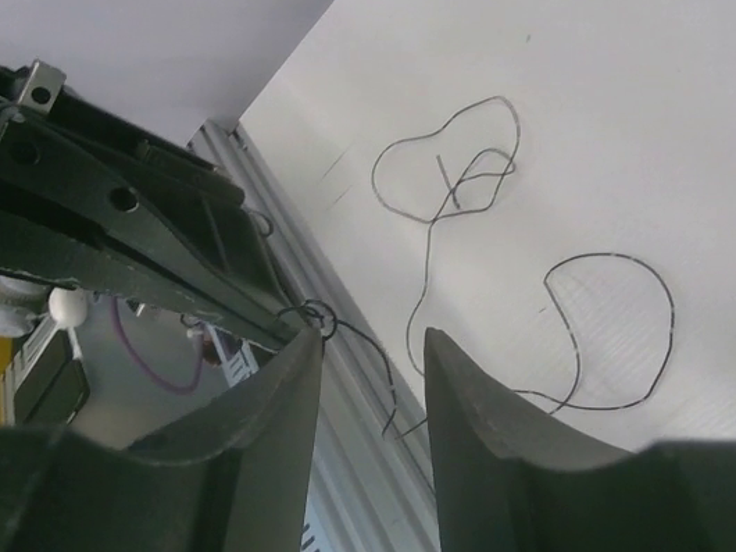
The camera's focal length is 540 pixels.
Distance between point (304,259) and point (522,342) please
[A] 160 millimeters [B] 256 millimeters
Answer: [B]
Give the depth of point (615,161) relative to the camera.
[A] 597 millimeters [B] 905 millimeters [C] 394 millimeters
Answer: [C]
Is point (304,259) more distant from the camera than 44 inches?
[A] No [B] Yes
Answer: [A]
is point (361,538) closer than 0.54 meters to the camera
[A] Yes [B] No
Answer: [A]
